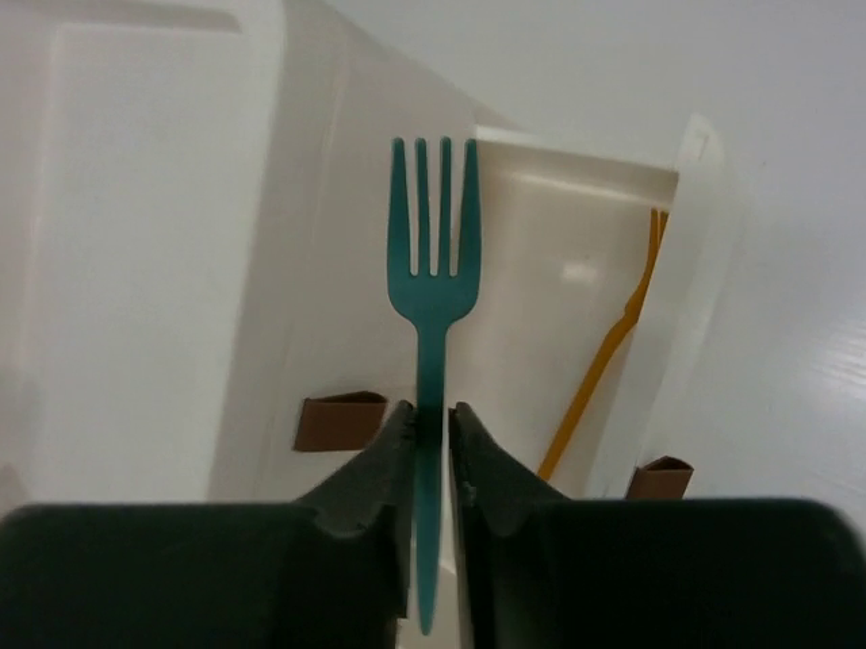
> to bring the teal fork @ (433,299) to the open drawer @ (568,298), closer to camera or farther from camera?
Farther
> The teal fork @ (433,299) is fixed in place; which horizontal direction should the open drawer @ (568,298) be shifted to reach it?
Left
